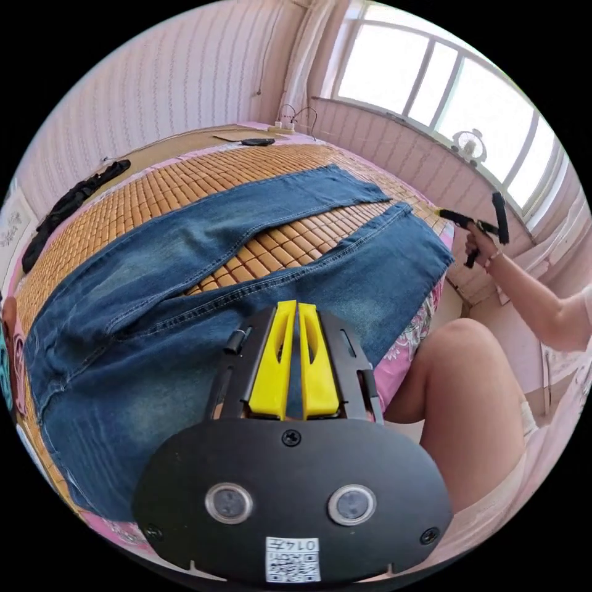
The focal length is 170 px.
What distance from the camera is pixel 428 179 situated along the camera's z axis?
0.97 metres

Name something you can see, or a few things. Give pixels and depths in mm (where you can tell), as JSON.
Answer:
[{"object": "blue jeans", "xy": [185, 265], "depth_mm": 244}, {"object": "black garment", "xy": [68, 203]}, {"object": "bamboo mat", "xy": [185, 179], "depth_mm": 392}]

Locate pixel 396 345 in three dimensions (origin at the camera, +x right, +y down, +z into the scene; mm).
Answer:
(161, 69, 253)

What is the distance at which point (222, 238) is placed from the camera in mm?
284

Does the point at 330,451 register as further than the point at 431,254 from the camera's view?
No

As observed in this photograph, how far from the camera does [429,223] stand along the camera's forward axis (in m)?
0.54

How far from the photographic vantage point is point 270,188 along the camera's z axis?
1.339 ft

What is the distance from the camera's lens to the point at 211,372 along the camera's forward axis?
0.17 meters

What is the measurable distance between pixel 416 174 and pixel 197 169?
158.7 centimetres

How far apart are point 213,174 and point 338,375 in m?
0.62

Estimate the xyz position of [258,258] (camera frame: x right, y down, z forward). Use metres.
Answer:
(-0.068, -0.074, 0.284)

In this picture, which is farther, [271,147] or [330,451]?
[271,147]

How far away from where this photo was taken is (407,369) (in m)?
0.26

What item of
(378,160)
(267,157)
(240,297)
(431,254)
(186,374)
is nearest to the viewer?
(186,374)

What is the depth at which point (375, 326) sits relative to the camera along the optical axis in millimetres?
245

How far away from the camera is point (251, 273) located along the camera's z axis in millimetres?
268

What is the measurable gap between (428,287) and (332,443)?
40.2 centimetres

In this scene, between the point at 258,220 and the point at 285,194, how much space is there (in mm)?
147
